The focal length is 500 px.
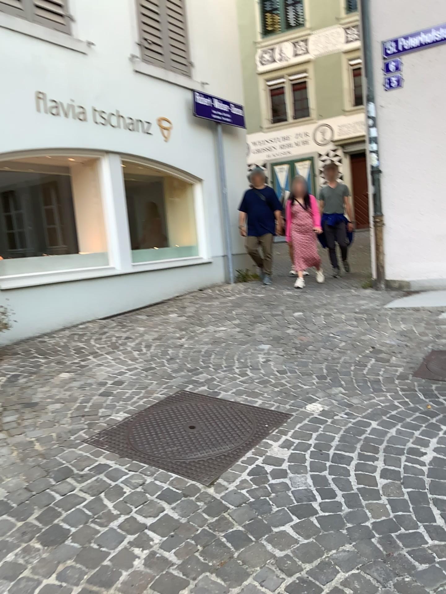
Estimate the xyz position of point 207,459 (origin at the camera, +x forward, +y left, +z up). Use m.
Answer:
(2.33, 0.07, -0.80)

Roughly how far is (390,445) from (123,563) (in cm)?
133

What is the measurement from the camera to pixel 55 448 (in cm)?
251

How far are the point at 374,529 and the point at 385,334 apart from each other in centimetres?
255

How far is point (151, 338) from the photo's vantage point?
4531 mm

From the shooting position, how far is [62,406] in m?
3.04

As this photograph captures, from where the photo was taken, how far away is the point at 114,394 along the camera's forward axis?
126 inches

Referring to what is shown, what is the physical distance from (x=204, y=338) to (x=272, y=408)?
5.39 feet

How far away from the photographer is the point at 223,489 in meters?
2.09

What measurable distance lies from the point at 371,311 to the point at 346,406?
2.30 m

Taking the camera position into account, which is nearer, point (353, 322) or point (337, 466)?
point (337, 466)

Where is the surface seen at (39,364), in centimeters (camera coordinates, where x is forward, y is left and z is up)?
(390, 144, -58)

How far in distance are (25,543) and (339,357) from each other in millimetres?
2498

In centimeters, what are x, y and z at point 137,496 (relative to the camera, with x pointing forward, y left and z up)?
(207, 35, -86)

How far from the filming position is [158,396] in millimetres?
3156

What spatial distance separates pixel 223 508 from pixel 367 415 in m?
1.09

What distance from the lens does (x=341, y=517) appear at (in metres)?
1.87

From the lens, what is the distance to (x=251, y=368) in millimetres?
3596

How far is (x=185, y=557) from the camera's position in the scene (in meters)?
1.71
